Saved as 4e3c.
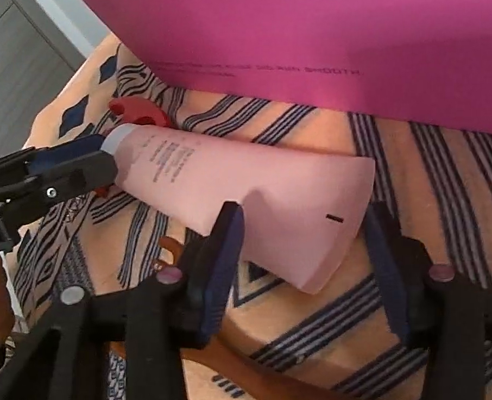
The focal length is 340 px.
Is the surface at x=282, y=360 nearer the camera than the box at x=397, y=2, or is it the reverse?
box at x=397, y=2
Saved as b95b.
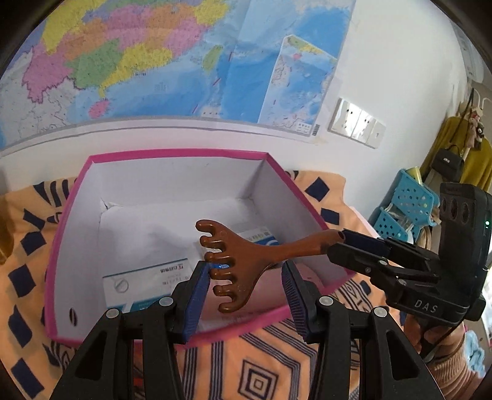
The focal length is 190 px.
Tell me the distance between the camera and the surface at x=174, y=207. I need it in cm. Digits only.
31.4
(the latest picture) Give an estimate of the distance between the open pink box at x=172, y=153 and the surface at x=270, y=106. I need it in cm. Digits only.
19.6
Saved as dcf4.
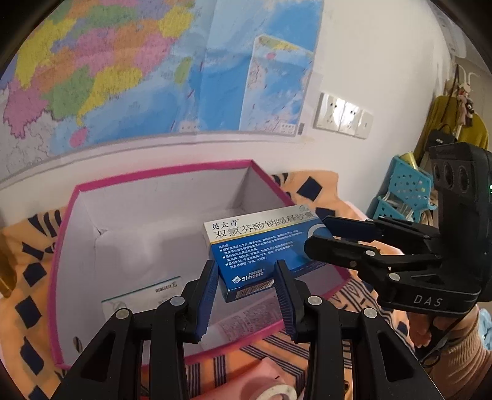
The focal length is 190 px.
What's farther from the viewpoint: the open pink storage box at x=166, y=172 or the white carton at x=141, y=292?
open pink storage box
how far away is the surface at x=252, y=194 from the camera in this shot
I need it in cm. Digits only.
33.0
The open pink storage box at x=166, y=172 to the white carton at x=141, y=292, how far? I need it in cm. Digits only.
17.5
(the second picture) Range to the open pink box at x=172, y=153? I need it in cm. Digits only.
25.9
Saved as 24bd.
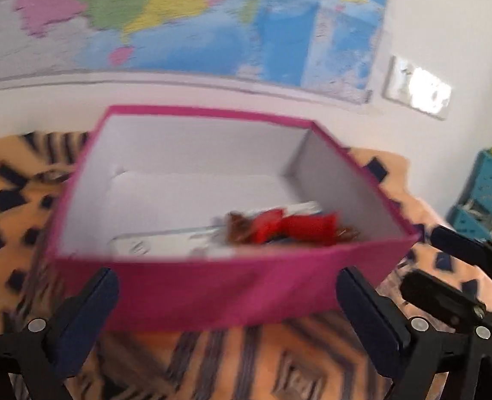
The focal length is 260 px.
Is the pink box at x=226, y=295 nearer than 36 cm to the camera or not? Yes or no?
yes
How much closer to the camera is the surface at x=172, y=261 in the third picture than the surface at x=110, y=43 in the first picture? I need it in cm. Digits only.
18.1
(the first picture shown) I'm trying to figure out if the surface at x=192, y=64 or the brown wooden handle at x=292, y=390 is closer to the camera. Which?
brown wooden handle at x=292, y=390
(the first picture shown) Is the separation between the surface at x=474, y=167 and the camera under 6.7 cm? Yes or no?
no
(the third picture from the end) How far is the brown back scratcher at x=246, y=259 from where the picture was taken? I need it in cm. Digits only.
12.4
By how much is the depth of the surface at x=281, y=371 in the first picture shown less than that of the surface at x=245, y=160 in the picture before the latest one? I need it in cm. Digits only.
19.3
